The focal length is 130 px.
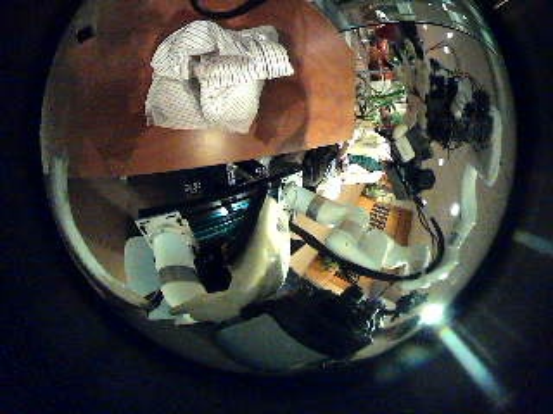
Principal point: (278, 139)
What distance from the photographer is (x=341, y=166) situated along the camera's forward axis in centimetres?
95.1

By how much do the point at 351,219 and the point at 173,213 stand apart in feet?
1.562

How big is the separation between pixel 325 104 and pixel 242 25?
1.353 ft

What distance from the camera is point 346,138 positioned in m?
0.737

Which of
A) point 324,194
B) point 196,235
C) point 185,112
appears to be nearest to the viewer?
point 185,112

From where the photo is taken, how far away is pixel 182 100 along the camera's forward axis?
0.579ft

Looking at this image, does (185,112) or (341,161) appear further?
(341,161)

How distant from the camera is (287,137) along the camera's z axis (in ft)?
1.287

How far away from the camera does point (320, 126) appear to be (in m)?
0.510

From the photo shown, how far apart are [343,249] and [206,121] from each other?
0.416m

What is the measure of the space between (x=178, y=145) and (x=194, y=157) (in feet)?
0.127

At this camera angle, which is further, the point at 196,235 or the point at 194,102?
the point at 196,235

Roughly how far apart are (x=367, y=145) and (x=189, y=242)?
4.358 feet

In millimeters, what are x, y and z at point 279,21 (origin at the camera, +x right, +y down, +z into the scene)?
(2, -344, 295)

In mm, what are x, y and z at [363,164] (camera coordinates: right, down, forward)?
(793, 233, 1072)

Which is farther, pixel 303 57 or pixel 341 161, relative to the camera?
pixel 341 161

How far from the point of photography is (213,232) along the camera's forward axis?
0.318 meters

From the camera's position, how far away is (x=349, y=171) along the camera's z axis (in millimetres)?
1135

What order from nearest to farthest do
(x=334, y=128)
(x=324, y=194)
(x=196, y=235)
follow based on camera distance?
1. (x=196, y=235)
2. (x=334, y=128)
3. (x=324, y=194)

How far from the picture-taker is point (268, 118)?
1.095ft

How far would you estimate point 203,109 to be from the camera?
19.2 cm

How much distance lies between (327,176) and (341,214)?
673 millimetres

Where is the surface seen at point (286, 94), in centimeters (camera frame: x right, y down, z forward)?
(2.1, -13.0, 35.9)
